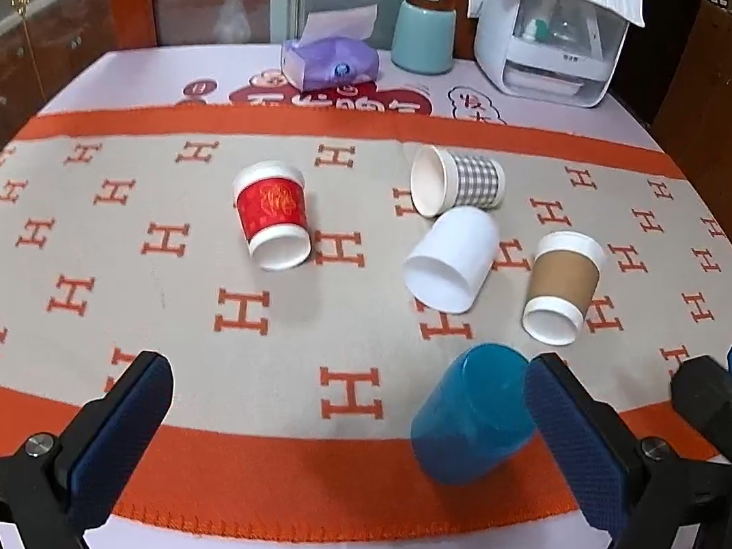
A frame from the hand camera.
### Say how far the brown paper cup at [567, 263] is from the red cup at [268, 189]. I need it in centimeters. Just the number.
27.5

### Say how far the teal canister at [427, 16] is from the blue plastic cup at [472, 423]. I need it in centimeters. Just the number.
64.7

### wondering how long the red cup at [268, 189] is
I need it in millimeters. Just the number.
100

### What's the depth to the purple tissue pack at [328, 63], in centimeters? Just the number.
61.6

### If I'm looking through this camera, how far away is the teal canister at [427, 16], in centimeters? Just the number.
63.5

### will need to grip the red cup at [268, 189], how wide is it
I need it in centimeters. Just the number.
5.9

